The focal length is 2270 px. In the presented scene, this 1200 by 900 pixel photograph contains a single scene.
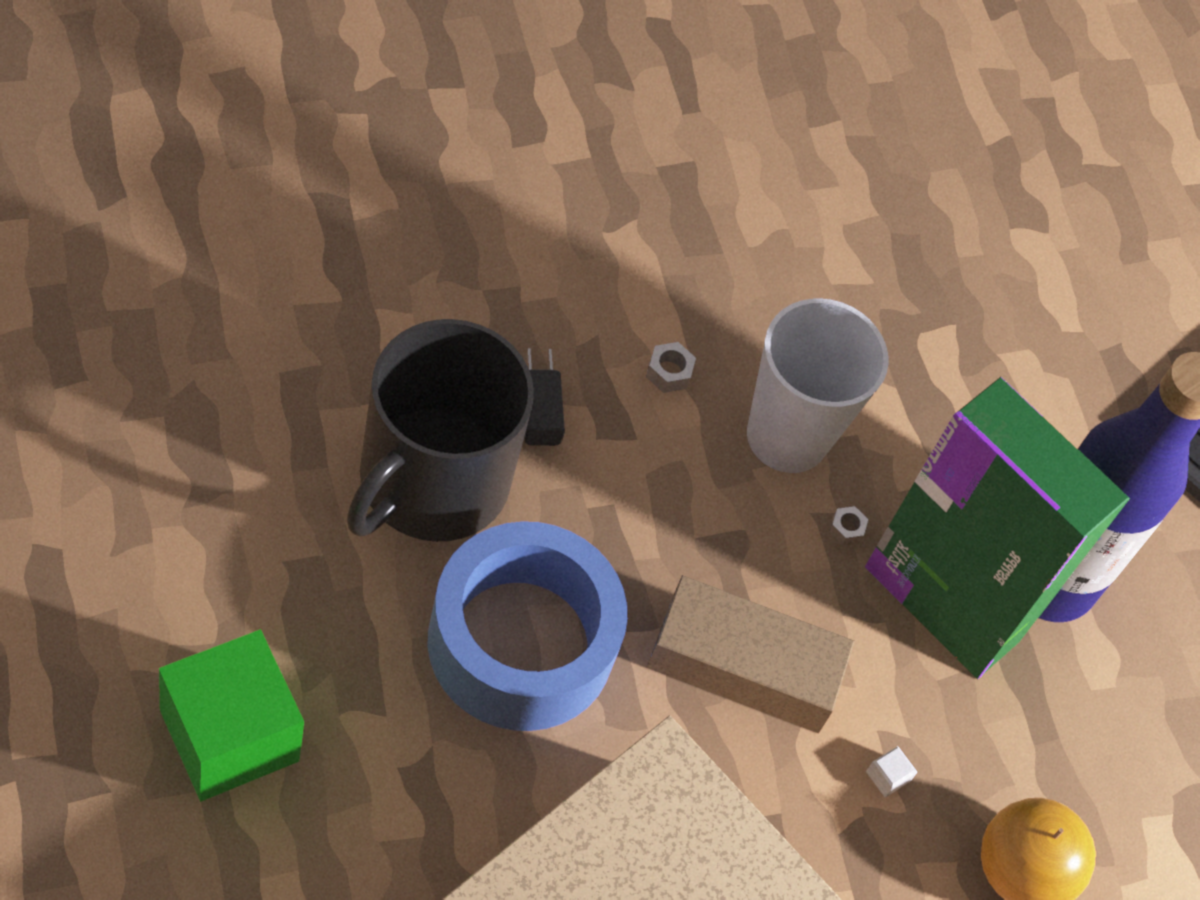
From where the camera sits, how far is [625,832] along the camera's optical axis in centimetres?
114.1

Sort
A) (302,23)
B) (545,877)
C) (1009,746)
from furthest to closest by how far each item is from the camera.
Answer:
1. (302,23)
2. (1009,746)
3. (545,877)

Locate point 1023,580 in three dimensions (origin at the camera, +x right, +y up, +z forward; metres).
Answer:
(0.227, -0.070, 1.214)

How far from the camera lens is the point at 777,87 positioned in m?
1.499

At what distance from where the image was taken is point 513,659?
1.267m

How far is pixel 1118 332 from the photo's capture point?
144.5 centimetres

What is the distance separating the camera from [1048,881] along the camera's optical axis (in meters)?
1.201

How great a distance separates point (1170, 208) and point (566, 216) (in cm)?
40.7

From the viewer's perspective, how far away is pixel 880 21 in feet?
5.057

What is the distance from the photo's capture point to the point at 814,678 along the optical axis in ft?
4.114

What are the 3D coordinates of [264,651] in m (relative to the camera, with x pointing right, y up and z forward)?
(-0.175, -0.105, 1.185)

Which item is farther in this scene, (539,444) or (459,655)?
(539,444)

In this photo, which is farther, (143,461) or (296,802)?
(143,461)

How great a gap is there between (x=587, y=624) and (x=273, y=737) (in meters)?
0.200

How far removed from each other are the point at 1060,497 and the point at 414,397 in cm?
38.0

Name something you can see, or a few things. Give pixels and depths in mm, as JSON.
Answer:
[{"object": "nut", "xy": [854, 519], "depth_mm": 1341}]

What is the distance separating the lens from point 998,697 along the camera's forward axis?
1304 mm

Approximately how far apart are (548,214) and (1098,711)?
451mm
